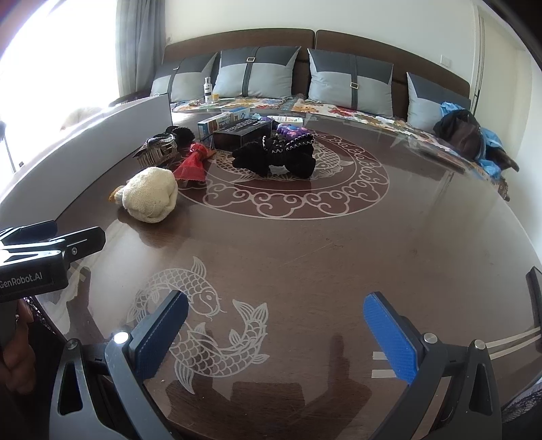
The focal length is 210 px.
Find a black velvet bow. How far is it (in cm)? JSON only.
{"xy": [254, 156], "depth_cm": 24.4}
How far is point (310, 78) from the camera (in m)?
1.11
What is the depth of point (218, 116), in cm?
36.0
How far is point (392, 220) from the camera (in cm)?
21.3
